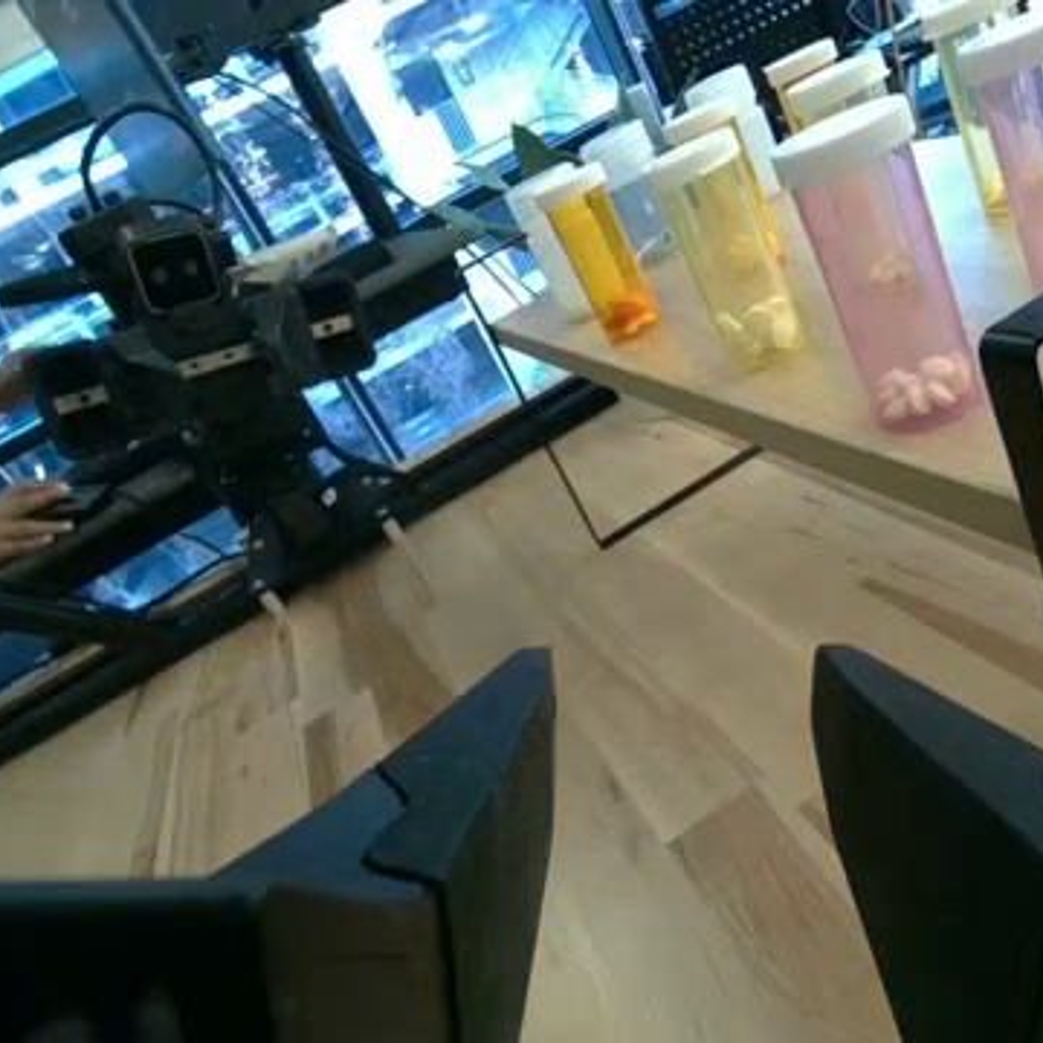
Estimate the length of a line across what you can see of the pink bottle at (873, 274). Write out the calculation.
Real size ≈ 2.4 cm
Opposite edges: (830, 292), (941, 248)
Size in pixels = √((941 − 830)² + (292 − 248)²) = 119 px
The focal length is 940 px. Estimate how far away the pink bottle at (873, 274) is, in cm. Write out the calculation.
Distance from the camera = focal length × real size / size in pixels = 940 × 2.4 / 119 = 19.0 cm
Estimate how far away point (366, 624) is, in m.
0.619
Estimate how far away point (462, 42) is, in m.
3.246
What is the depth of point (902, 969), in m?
0.082
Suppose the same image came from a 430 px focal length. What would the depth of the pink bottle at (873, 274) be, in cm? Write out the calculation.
Distance from the camera = focal length × real size / size in pixels = 430 × 2.4 / 119 = 8.7 cm
